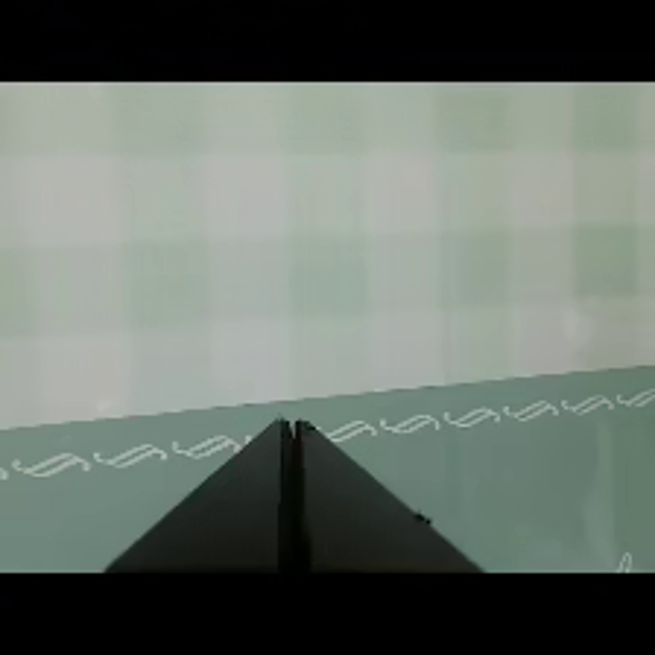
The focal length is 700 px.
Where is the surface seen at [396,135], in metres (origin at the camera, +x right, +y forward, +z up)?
(0.045, 0.348, 0.101)

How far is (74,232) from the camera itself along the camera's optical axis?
0.314m

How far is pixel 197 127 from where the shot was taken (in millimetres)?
324

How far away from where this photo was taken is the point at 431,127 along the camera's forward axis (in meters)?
0.352

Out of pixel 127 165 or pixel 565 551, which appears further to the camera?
pixel 565 551

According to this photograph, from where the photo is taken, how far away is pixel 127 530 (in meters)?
0.329

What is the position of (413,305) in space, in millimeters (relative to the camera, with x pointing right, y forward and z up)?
(55, 356, 17)

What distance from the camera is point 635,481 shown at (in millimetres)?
393

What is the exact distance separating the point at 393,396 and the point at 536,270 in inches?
4.04

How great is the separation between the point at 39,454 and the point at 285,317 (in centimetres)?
12.9

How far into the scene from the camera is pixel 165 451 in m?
0.331

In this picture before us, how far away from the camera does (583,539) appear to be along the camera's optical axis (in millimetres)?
388

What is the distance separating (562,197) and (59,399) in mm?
274

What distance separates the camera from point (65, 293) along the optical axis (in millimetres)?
315

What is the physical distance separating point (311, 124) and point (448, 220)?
85mm

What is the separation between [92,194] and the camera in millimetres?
315

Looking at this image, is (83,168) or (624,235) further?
(624,235)

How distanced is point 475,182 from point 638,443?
0.569 feet

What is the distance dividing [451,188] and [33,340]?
0.704 feet

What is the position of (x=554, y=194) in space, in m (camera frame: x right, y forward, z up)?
(0.131, 0.371, 0.076)
